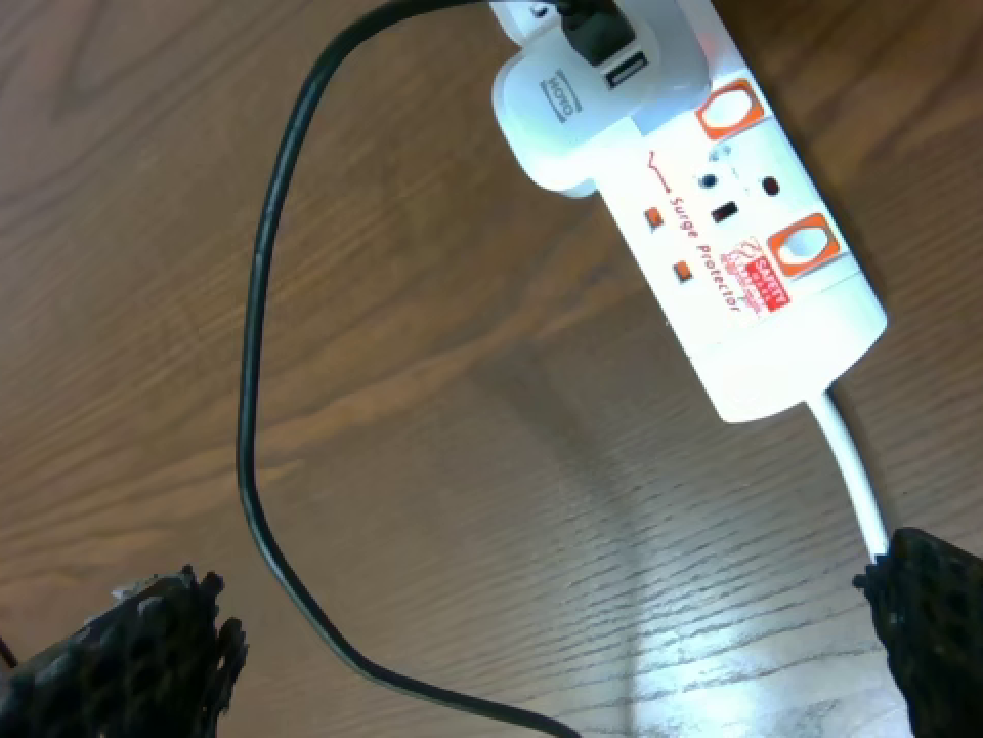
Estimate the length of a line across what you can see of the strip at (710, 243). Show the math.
Real size ≈ 13.2 cm
Edge pixels: (600, 57), (804, 401)
Apparent size = √((804 − 600)² + (401 − 57)²) = 400 px
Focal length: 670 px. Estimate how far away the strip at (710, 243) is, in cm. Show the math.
Distance = focal length × real size ÷ apparent size = 670 × 13.2 ÷ 400 = 22.1 cm
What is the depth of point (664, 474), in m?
0.27
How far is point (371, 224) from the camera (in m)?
0.31
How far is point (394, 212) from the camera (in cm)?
30.5
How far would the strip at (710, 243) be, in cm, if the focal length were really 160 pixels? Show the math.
Distance = focal length × real size ÷ apparent size = 160 × 13.2 ÷ 400 = 5.3 cm
